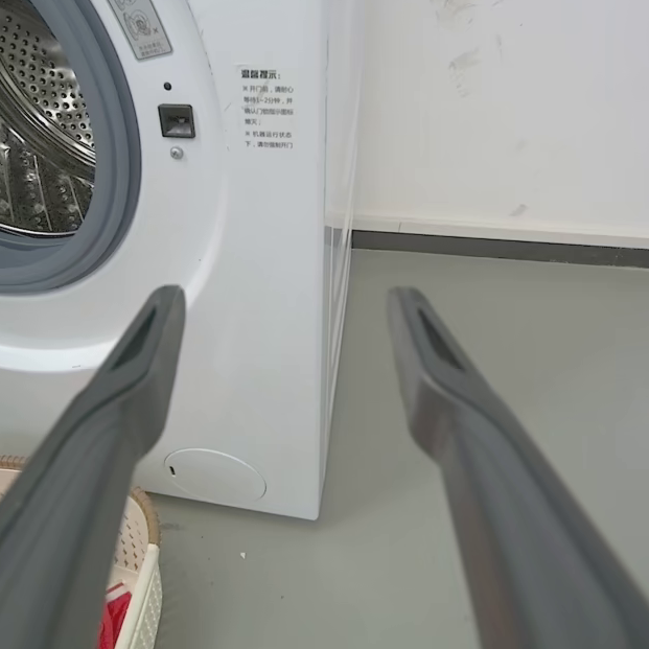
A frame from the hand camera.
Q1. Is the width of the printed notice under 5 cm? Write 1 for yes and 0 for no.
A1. 1

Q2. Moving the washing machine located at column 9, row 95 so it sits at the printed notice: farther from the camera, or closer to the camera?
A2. closer

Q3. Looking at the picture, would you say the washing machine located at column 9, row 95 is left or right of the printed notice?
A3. left

